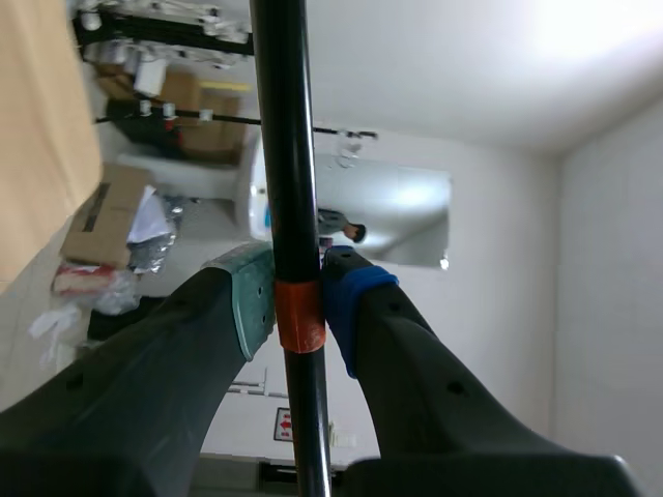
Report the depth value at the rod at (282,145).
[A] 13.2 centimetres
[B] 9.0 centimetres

B

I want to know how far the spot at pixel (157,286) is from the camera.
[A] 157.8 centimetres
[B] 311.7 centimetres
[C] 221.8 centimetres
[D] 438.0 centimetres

C

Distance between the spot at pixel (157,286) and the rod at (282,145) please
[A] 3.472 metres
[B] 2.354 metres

B

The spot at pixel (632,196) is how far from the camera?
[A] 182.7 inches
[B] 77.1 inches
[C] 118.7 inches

B

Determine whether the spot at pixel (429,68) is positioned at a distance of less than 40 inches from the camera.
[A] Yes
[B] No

B

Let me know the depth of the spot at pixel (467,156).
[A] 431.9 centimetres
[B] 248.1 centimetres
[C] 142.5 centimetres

B

